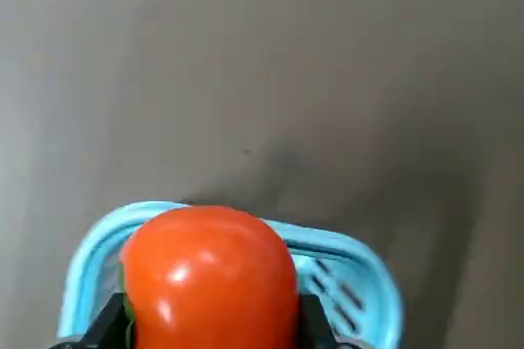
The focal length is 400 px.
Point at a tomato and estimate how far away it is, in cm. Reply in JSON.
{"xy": [211, 281], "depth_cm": 12.4}
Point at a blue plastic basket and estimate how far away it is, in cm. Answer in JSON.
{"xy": [354, 265], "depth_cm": 24.3}
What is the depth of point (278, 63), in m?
0.371
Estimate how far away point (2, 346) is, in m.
0.380
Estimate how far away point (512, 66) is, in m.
0.383
